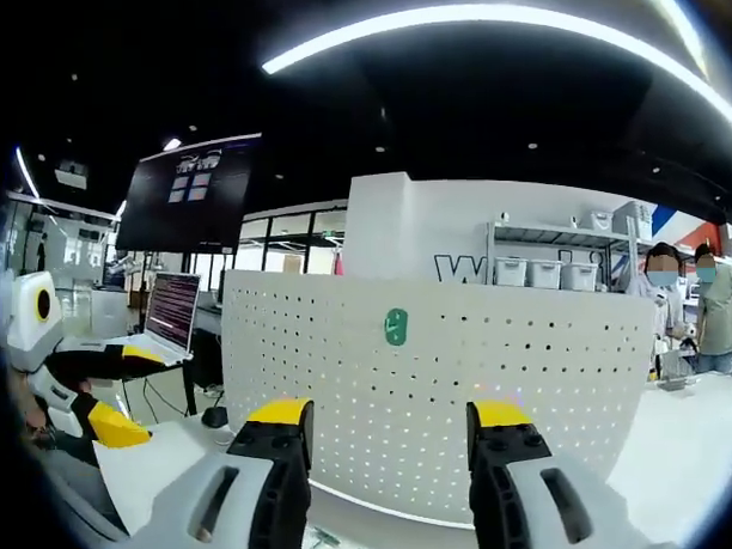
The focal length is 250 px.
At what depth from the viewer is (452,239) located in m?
2.691

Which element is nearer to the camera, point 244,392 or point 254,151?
point 244,392

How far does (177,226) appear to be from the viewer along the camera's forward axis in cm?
58.4

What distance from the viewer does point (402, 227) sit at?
2757mm

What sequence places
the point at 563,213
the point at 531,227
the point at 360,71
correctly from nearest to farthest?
the point at 360,71, the point at 531,227, the point at 563,213

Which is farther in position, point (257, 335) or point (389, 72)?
point (389, 72)

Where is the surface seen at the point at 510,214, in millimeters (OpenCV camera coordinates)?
(1569, -678, 2414)

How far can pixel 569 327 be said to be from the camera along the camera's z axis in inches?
8.22

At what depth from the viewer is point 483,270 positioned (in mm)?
2497

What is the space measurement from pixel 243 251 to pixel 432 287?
539.8 cm

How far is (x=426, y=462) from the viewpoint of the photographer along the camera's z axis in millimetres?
259

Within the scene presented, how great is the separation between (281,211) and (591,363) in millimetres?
4919

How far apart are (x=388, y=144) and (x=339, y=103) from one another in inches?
29.69

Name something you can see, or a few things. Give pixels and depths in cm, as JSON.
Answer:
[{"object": "laptop", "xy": [168, 313], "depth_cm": 63.9}, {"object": "wall monitor", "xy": [185, 194], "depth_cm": 58.7}]

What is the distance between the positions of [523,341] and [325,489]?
1.293 feet

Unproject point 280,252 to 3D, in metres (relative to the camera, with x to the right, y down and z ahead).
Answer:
(-1.562, -0.399, 4.443)

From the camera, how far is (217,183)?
58.7 centimetres

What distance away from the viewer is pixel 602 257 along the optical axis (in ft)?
6.260
